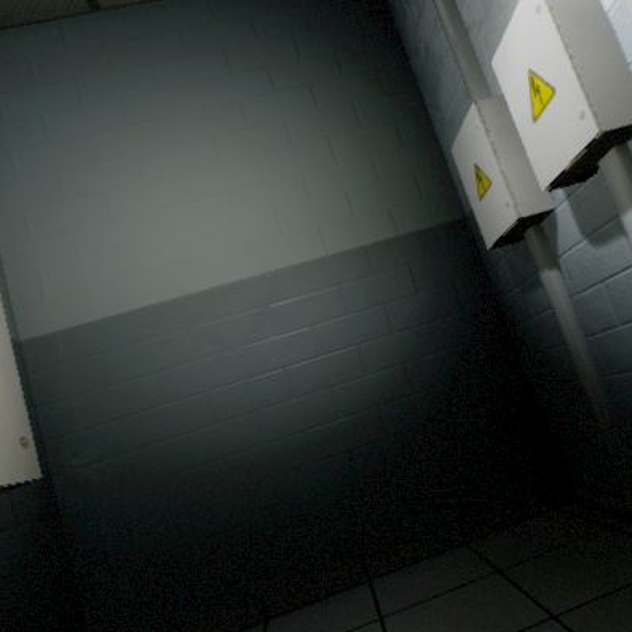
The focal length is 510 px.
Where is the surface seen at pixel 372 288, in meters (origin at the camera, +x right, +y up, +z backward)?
(0.32, 0.15, -2.71)

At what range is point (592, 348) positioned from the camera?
1.88 metres

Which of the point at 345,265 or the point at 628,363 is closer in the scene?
the point at 628,363

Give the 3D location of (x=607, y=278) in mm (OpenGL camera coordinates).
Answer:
(1026, 132, -1679)

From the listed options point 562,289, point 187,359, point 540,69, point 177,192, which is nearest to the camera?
point 540,69

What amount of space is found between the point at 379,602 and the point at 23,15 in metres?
3.41

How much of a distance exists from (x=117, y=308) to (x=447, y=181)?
73.8 inches

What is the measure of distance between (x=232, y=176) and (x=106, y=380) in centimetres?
123

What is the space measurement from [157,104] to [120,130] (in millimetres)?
240

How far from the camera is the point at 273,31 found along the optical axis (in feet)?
9.95

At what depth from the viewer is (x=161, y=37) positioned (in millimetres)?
3028

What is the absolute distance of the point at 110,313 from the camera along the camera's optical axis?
271 cm

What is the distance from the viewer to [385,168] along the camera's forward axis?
2847mm

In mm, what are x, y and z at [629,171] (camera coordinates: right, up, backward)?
(922, 424, -1402)

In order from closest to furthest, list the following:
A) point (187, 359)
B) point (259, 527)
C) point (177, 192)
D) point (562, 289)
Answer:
1. point (562, 289)
2. point (259, 527)
3. point (187, 359)
4. point (177, 192)

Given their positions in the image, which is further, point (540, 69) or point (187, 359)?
point (187, 359)

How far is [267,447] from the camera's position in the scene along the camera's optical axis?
8.37 ft

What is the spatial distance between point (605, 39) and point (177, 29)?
2.44 metres

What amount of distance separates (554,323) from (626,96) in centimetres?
105

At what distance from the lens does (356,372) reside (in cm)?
262

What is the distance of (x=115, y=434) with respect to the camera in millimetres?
2582

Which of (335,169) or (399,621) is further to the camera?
(335,169)

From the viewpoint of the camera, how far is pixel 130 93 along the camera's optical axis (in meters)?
2.96
